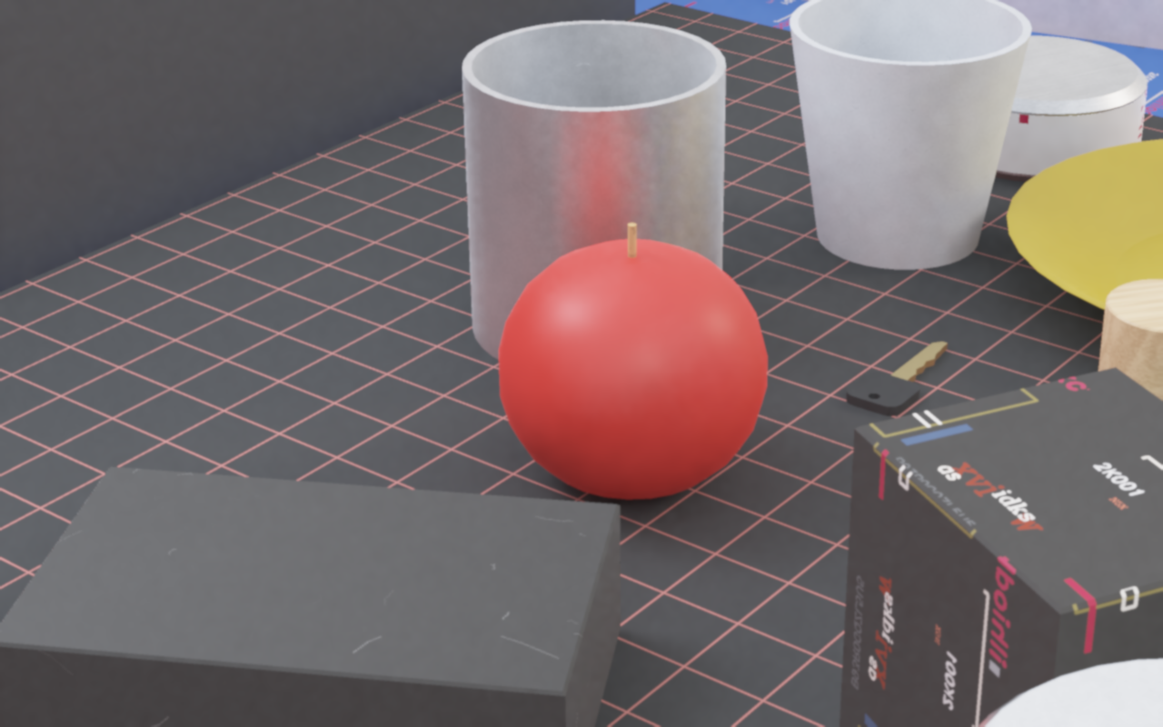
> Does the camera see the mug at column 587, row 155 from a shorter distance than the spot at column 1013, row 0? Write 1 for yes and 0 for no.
1
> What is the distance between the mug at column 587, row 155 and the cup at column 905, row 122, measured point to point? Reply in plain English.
It comes to 13.6 cm.
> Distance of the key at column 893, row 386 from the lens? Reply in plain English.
About 73.1 cm.
